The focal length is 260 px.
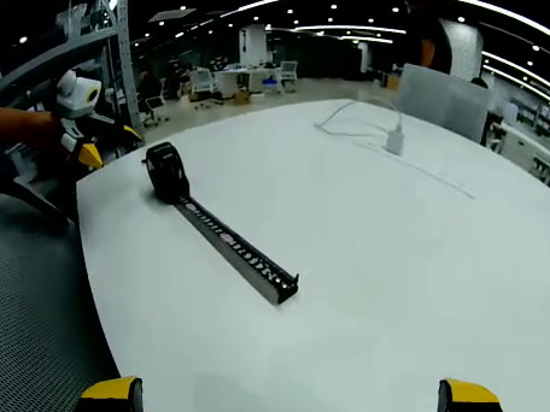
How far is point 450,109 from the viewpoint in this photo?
0.871 m

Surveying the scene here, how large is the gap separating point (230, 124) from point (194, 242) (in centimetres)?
50.4

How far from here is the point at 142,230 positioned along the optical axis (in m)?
0.312

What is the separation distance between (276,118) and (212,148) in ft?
0.940

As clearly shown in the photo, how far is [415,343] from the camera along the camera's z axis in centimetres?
17.0

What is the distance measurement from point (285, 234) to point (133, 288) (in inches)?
7.18

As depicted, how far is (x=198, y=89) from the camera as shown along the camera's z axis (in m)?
3.884

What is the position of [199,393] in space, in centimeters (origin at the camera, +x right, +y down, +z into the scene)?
(-5.9, 13.4, 14.5)

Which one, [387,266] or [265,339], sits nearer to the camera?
[265,339]

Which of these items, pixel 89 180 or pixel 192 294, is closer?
pixel 192 294

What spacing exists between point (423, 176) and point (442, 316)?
12.91 inches

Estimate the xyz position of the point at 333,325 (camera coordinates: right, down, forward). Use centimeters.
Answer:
(4.9, 10.0, 19.3)

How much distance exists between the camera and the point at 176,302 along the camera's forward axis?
0.712 feet

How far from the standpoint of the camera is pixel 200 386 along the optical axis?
15.0 centimetres

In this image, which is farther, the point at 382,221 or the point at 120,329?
the point at 382,221

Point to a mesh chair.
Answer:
(11, 348)

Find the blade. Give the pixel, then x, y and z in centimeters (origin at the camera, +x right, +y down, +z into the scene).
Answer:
(235, 246), at (-4.2, 4.2, 26.7)

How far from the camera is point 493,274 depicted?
0.228m

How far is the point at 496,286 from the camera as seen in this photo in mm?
212
